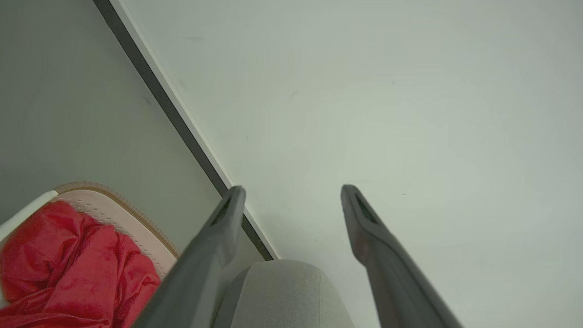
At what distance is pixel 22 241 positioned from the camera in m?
0.265

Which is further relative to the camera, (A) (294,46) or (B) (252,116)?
(B) (252,116)

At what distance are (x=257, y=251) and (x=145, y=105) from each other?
0.683 metres

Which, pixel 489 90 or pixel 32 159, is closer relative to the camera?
pixel 32 159

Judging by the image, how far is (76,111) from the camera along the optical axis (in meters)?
0.462

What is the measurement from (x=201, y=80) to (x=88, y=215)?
416mm

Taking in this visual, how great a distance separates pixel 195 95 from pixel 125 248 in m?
0.433

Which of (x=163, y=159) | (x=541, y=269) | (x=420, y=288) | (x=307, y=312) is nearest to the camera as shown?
(x=420, y=288)

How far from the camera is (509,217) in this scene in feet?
2.490

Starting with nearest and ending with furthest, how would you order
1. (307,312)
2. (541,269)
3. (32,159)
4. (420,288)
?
(420,288) < (32,159) < (307,312) < (541,269)

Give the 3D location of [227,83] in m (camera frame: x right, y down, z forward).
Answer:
(-0.168, -0.213, 0.629)

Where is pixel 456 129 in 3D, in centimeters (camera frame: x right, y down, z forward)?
(43.5, -9.1, 62.9)

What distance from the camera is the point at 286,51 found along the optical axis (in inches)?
22.62

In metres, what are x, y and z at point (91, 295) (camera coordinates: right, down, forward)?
(-0.269, 0.177, 0.297)

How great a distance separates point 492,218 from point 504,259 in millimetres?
246

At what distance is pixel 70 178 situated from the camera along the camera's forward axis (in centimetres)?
42.2

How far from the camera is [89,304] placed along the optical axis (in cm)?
29.0

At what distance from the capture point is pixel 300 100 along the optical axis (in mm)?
633

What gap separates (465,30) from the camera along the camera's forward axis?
1.678ft

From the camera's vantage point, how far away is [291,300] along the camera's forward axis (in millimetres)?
578

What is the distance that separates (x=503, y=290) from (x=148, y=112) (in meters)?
1.505

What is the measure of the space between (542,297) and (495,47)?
1162mm

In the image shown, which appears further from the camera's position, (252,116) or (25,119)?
(252,116)
